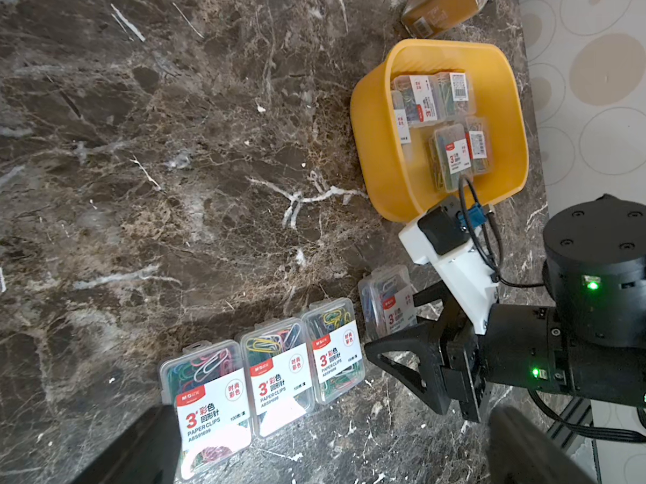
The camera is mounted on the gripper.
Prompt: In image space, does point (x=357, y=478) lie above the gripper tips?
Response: no

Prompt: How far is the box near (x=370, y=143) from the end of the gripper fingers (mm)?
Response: 267 millimetres

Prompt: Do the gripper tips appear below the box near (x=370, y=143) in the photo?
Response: yes

